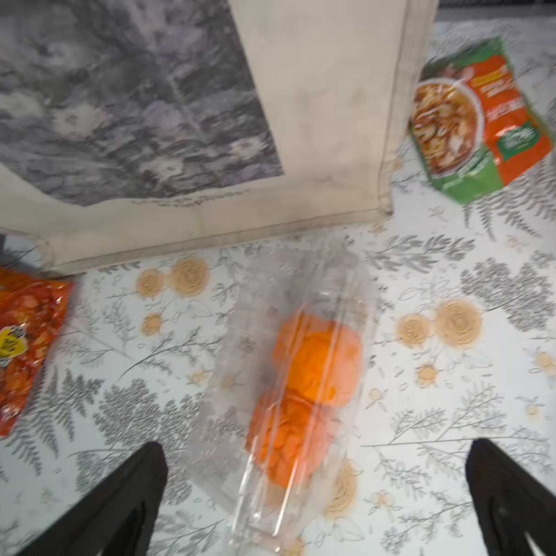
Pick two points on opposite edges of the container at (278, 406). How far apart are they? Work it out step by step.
Real size ≈ 13.3 cm
Opposite edges: (211, 378), (354, 419)
Size in pixels = sqrt((354 - 211)^2 + (419 - 378)^2) = 149 px
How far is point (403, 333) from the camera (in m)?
0.29
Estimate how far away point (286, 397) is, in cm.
21.5
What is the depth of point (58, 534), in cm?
6.1
